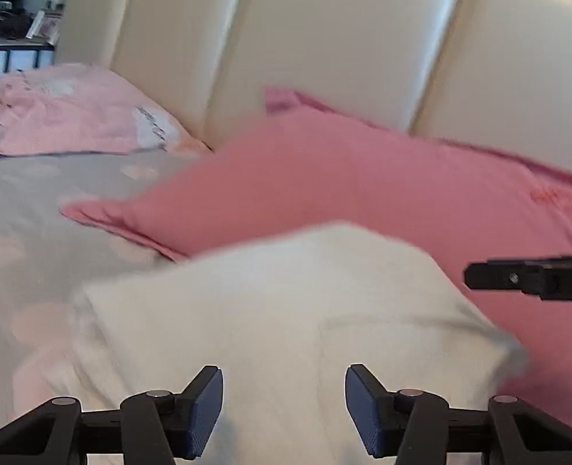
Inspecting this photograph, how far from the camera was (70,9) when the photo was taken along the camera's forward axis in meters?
1.29

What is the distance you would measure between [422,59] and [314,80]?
0.700ft

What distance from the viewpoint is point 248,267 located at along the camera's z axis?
0.29m

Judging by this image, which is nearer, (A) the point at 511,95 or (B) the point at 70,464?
(B) the point at 70,464

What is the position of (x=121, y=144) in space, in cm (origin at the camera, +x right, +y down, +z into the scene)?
(-33.5, -18.5, 82.8)

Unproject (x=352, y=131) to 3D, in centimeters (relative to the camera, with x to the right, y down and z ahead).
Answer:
(9.7, -14.9, 61.9)

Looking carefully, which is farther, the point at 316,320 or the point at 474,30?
the point at 474,30

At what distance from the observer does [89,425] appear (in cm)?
8.5

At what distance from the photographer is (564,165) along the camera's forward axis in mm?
540

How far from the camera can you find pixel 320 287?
288mm

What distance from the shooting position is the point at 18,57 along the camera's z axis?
1.33 metres

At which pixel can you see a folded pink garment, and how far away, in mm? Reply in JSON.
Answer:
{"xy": [77, 118], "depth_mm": 814}

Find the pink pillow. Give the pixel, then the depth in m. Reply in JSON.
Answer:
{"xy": [400, 199], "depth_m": 0.494}

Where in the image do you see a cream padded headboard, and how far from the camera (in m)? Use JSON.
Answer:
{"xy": [342, 31], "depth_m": 0.731}

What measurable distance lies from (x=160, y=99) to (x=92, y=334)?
3.093ft

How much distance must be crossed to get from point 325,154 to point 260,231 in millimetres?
148

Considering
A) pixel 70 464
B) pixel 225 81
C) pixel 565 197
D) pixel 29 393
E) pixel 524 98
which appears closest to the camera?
pixel 70 464

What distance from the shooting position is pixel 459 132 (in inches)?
25.14

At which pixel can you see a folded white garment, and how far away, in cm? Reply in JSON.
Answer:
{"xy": [285, 303], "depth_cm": 26.8}

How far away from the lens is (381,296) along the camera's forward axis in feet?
0.94

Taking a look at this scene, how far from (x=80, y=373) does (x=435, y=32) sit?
690 millimetres
